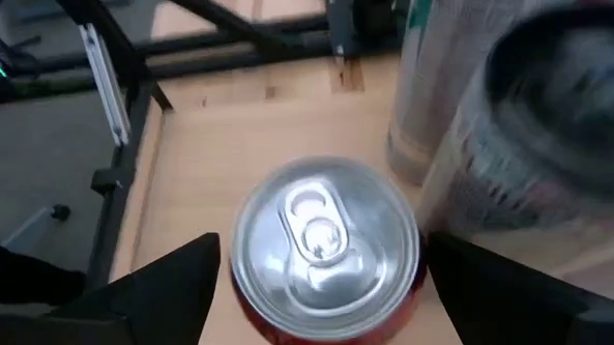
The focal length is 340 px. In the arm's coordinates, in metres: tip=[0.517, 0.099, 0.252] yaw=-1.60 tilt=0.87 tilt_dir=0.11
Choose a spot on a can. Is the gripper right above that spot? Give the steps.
Can: at (329, 268)
Where the gripper would land: (326, 243)
Offset right in the image: about 0.001 m
Offset up in the image: about -0.014 m
Image right, in the arm's axes = (cos(yaw), sin(yaw)) = (cos(-1.60), sin(-1.60)) = (-0.029, -1.000)
Image up, in the arm's axes = (-sin(yaw), cos(yaw)) = (1.000, -0.029)
Move = offset right * image right + offset up * image up = 0.001 * (-0.029, -1.000) + (-0.014) * (1.000, -0.029) = (-0.014, -0.001) m
Goal = tip + move = (0.517, 0.099) + (-0.014, -0.001) = (0.503, 0.098) m
Distance to move = sqrt((-0.014)^2 + (-0.001)^2) = 0.014 m
Lined up (within 0.02 m)? 0.014 < 0.02, so yes
